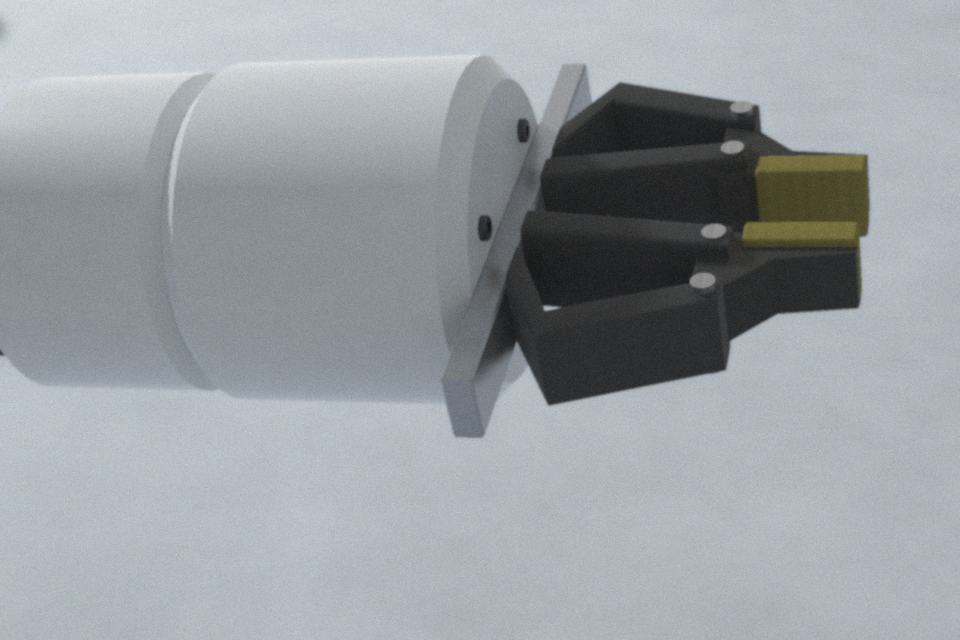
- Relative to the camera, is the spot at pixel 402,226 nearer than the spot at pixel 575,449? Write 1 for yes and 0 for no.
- 1
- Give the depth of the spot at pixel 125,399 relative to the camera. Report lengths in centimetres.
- 58.0 cm
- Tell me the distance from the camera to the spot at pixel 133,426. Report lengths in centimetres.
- 56.8 cm
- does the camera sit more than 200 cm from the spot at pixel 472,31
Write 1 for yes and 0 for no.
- 0
